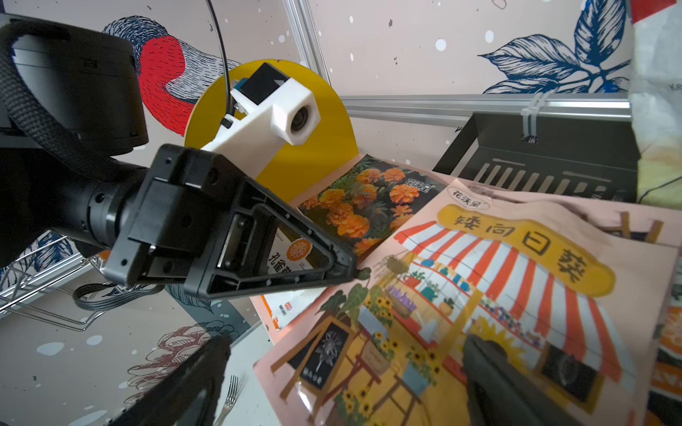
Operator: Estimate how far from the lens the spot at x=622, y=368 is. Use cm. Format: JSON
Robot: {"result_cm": 9.0}
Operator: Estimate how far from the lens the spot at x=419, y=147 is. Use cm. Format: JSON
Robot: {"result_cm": 49.4}
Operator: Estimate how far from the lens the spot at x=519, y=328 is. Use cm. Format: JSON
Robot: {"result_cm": 10.6}
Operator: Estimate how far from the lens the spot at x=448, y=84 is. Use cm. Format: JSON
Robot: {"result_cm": 37.7}
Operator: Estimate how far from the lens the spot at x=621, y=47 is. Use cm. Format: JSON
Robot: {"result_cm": 23.6}
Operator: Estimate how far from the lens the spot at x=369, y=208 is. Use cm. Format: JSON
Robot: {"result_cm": 21.9}
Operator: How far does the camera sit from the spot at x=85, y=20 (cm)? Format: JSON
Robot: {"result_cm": 37.8}
